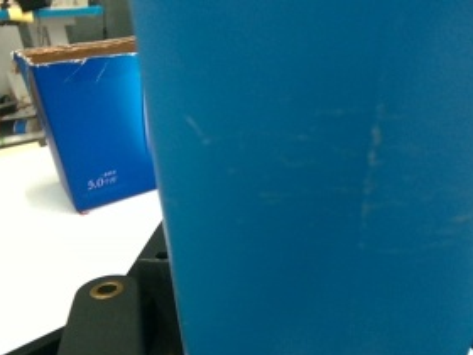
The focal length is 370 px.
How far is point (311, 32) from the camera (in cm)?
3.7
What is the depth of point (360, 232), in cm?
4.8
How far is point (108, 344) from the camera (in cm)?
6.0
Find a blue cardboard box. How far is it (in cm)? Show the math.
Location: (100, 127)
Edge pixels: (77, 61), (97, 207)
Apparent size = √((97 - 77)² + (207 - 61)²) = 147 px
Actual size ≈ 16.2 cm
Distance = focal length · actual size / apparent size = 370 · 16.2 / 147 = 40.8 cm
